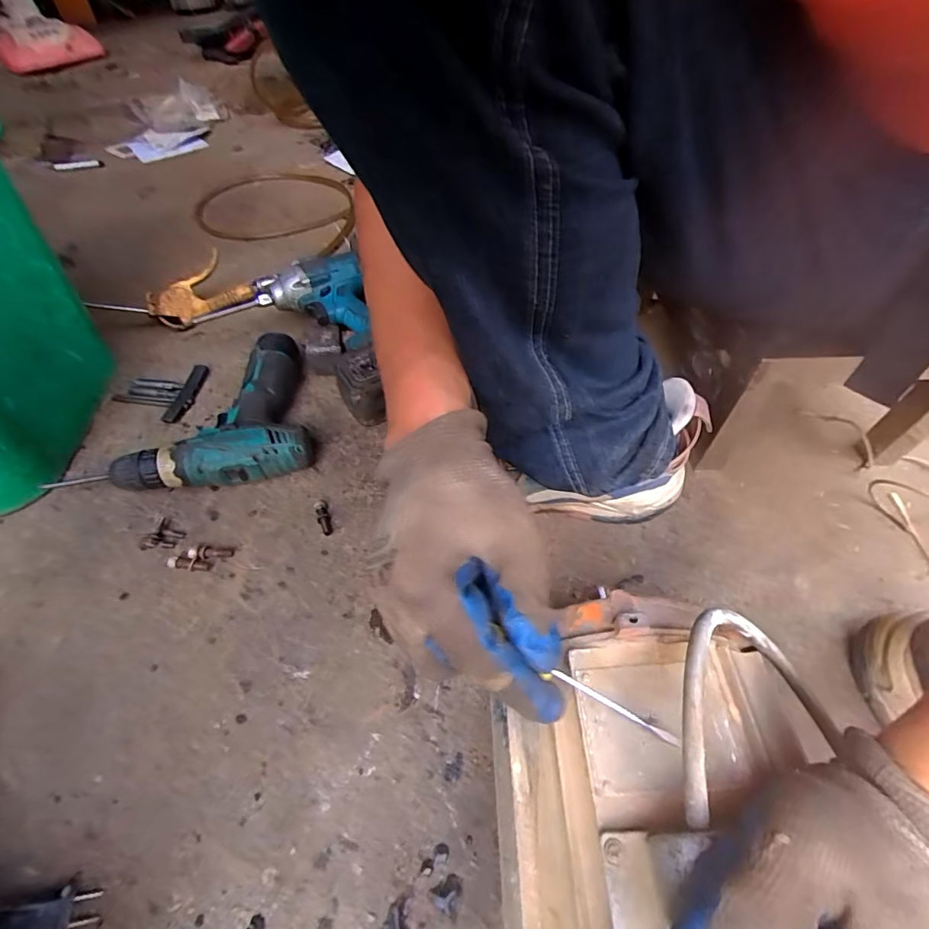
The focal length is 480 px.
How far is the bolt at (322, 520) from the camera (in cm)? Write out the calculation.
Edges: (319, 501), (329, 536)
Actual size ≈ 3.6 cm
Apparent size = √((329 − 319)² + (536 − 501)²) = 36 px
Distance from the camera = focal length × actual size ÷ apparent size = 480 × 3.6 ÷ 36 = 48.0 cm
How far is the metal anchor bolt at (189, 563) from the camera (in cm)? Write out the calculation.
Edges: (166, 561), (212, 567)
Actual size ≈ 4.3 cm
Apparent size = √((212 − 166)² + (567 − 561)²) = 46 px
Distance from the camera = focal length × actual size ÷ apparent size = 480 × 4.3 ÷ 46 = 44.9 cm
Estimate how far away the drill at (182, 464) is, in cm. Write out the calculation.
Edges: (48, 491), (279, 333)
Actual size ≈ 31.8 cm
Apparent size = √((279 − 48)² + (491 − 333)²) = 280 px
Distance from the camera = focal length × actual size ÷ apparent size = 480 × 31.8 ÷ 280 = 54.5 cm
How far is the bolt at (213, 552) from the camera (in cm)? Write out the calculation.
Edges: (184, 554), (235, 551)
Actual size ≈ 4.9 cm
Apparent size = √((235 − 184)² + (554 − 551)²) = 51 px
Distance from the camera = focal length × actual size ÷ apparent size = 480 × 4.9 ÷ 51 = 46.1 cm
